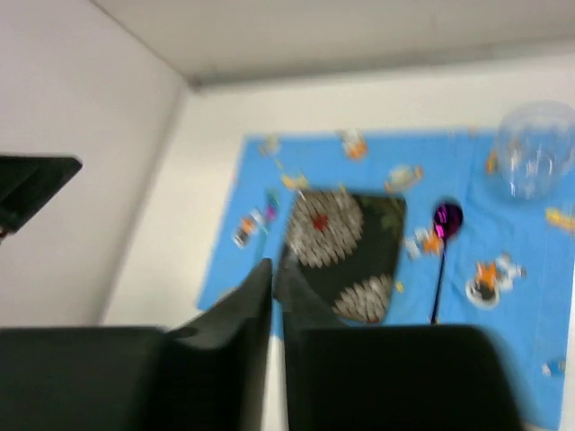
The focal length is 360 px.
| the point at 34,284 z distance from camera | 70.7 centimetres |
| line length the purple spoon located at 446,218 to the dark flowered plate located at 346,252 | 16.2 centimetres |
| range the point at 53,222 to the blue cloth located at 458,153 | 77.7 centimetres |
| viewer distance to the purple spoon located at 446,218 | 52.7 centimetres |
